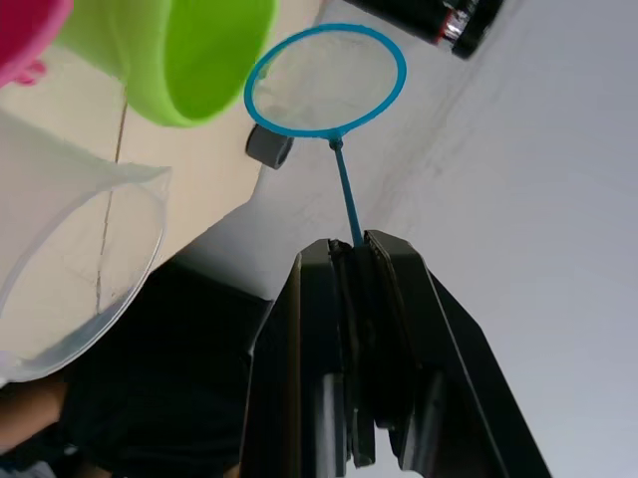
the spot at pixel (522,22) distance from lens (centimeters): 46.9
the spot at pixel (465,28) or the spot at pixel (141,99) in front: spot at pixel (141,99)
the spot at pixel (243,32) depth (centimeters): 22.2
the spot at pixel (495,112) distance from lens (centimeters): 52.9
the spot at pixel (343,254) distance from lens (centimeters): 8.0
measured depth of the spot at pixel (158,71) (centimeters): 17.1
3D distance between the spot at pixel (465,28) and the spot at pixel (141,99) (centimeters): 38.5
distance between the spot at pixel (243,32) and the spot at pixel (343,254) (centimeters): 19.3
